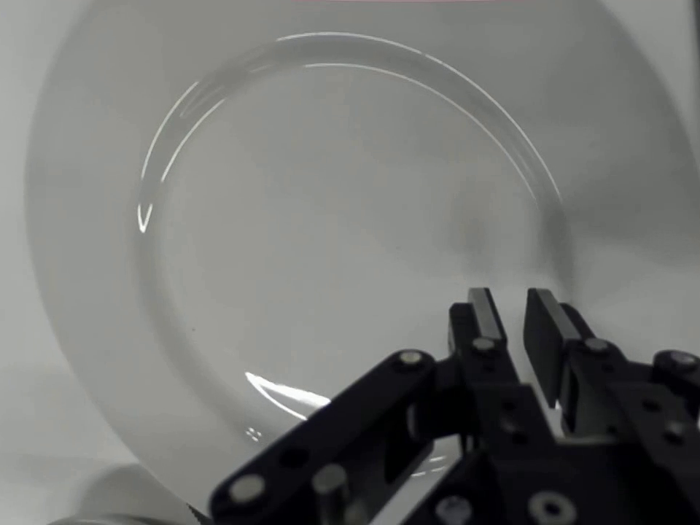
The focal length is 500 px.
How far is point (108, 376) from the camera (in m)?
0.227
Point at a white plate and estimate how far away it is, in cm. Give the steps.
Location: (313, 162)
Endpoints: (40, 287), (669, 102)
Size in the image = √((669 - 40)² + (287 - 102)²) = 656 px
Actual size ≈ 25.8 cm
Depth = focal length × actual size / size in the image = 500 × 25.8 / 656 = 19.7 cm
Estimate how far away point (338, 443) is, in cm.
9.2
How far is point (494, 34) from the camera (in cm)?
15.9
